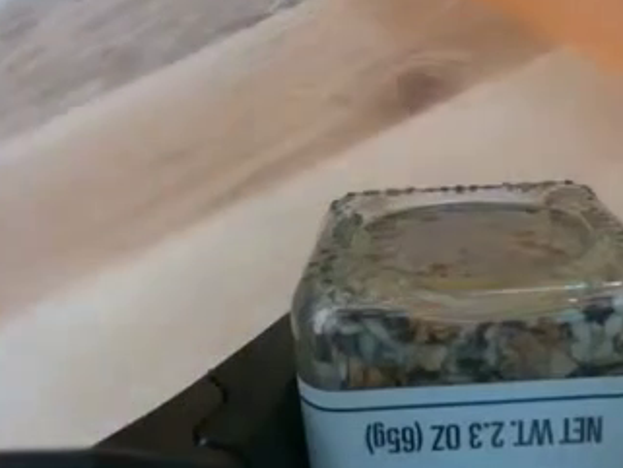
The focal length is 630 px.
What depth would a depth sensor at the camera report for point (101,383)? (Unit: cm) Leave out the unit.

20.1

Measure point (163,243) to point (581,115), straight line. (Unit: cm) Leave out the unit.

13.3

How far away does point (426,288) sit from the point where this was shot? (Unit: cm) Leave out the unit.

6.3

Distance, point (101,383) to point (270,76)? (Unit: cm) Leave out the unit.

10.4

